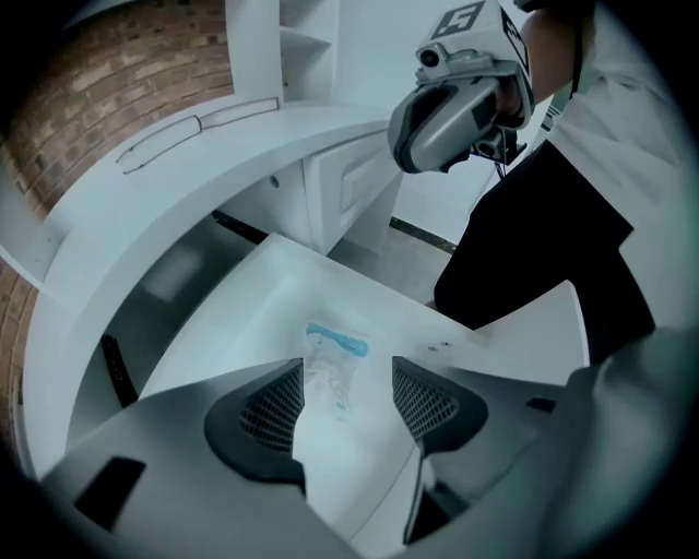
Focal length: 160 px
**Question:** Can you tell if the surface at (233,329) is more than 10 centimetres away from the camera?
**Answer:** yes

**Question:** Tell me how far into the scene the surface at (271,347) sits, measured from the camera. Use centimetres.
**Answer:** 20.4 centimetres

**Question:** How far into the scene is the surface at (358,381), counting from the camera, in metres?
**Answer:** 0.188 metres

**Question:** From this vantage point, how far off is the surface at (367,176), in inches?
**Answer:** 10.4 inches

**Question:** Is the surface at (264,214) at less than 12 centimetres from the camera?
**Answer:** no

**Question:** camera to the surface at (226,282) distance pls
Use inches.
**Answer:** 7.0 inches

